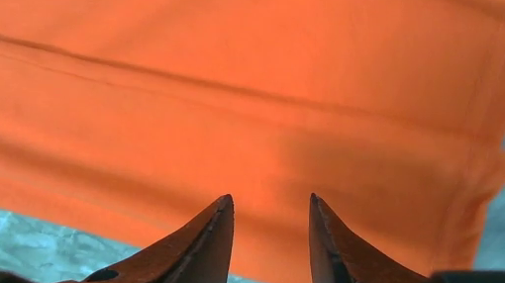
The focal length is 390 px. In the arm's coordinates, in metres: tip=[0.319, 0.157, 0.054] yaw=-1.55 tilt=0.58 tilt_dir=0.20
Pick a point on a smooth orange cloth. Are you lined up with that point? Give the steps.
Smooth orange cloth: at (159, 67)
Where the gripper would land: (282, 170)
Error right in the image ≈ -0.056 m
Error up in the image ≈ 0.049 m
Image right, in the arm's axes = (cos(yaw), sin(yaw)) = (cos(-1.55), sin(-1.55)) = (0.021, -1.000)
Image up, in the arm's axes = (-sin(yaw), cos(yaw)) = (1.000, 0.021)
Move = error right × image right + error up × image up = -0.056 × (0.021, -1.000) + 0.049 × (1.000, 0.021) = (0.048, 0.057) m
Goal = tip + move = (0.319, 0.157) + (0.048, 0.057) = (0.367, 0.214) m
Length of the move = √(0.048² + 0.057²) = 0.075 m
Lined up (within 0.02 m)? 0.075 ≥ 0.02, so no
